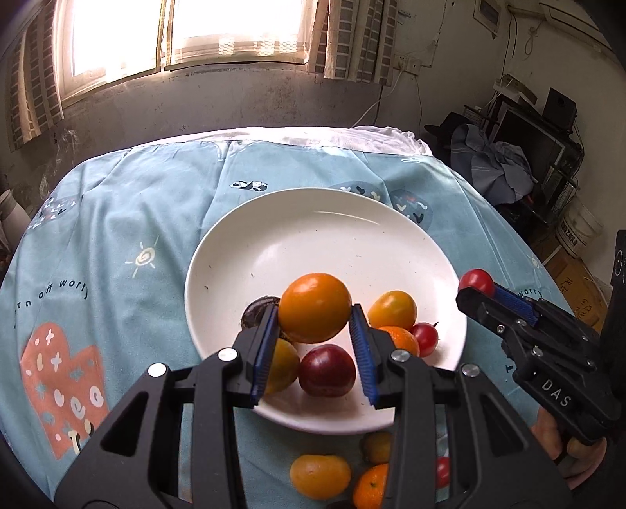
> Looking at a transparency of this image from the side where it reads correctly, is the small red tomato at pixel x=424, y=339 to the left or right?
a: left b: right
b
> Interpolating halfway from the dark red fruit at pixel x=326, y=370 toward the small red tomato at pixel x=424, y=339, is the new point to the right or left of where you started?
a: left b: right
b
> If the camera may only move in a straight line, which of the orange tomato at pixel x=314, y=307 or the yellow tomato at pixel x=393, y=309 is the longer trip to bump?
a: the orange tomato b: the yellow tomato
b
